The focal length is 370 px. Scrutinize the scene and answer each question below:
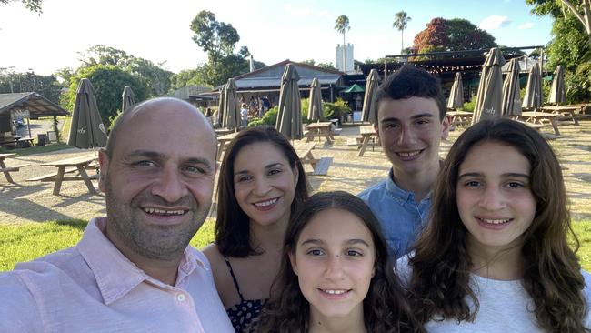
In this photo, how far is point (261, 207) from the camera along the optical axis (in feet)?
6.97

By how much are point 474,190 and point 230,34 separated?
5523 centimetres

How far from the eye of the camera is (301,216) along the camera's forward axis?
6.00 ft

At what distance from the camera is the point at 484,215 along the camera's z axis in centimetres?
154

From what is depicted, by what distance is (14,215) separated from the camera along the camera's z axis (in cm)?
755

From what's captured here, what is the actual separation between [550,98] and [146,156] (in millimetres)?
21275

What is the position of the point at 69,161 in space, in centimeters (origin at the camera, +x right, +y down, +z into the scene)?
(-557, -12, 921)

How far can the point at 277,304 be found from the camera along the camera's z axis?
177 centimetres

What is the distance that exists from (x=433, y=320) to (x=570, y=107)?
2098cm

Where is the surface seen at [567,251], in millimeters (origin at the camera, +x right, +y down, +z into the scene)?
(1217, 380, 1669)

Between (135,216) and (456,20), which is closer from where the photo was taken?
(135,216)

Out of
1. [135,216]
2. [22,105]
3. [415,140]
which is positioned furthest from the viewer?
[22,105]

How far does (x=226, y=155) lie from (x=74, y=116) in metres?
9.94

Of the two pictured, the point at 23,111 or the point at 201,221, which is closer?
the point at 201,221

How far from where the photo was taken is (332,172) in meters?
10.2

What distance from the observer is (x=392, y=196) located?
2.21 meters

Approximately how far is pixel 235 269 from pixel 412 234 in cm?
102

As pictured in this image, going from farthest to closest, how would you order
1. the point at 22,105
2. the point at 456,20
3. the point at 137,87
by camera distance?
1. the point at 456,20
2. the point at 137,87
3. the point at 22,105

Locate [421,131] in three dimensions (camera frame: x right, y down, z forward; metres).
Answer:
(0.72, -0.20, 2.13)

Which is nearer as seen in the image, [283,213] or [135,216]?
[135,216]

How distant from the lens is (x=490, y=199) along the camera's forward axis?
1.51 m

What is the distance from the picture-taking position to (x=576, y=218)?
589 cm

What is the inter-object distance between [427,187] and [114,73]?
28.4m
